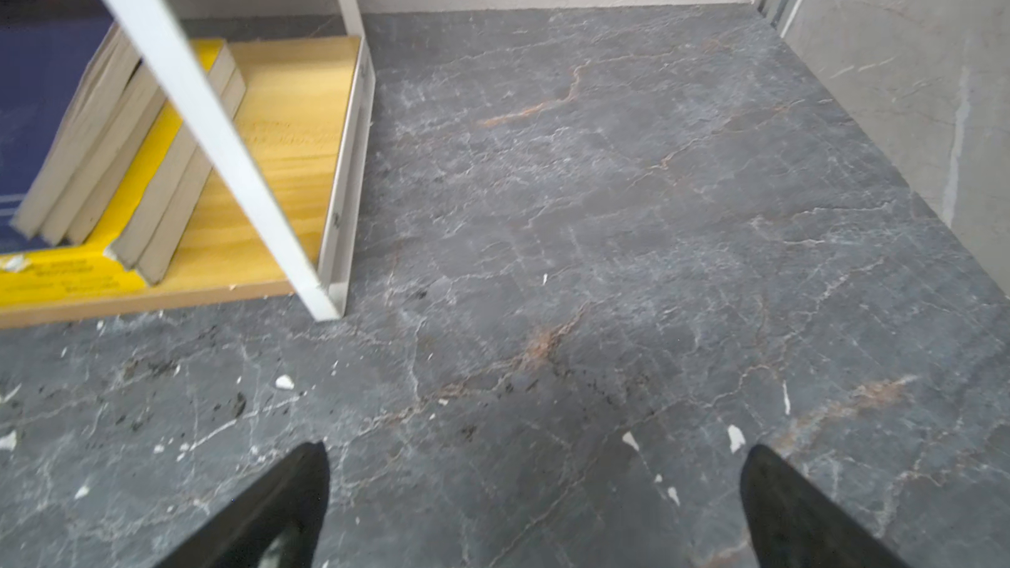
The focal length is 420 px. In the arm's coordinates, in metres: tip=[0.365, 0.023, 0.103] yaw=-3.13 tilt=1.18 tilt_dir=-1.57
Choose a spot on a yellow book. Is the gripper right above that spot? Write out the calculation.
Yellow book: pixel (54, 274)
Spot straight below the gripper: (522, 527)
Gap right in the picture: about -0.182 m
Gap up in the picture: about 0.070 m
Picture right, in the arm's axes = (cos(yaw), sin(yaw)) = (cos(-3.13), sin(-3.13)) = (-1.000, -0.012)
Picture up, in the arm's axes = (-sin(yaw), cos(yaw)) = (0.012, -1.000)
Move = gap right * picture right + gap up * picture up = -0.182 * (-1.000, -0.012) + 0.070 * (0.012, -1.000) = (0.183, -0.068) m
Goal = tip + move = (0.365, 0.023) + (0.183, -0.068) = (0.548, -0.045) m
Distance to move = sqrt(0.183^2 + (-0.068)^2) = 0.195 m
Lined up (within 0.02 m)? 0.195 >= 0.02, so no
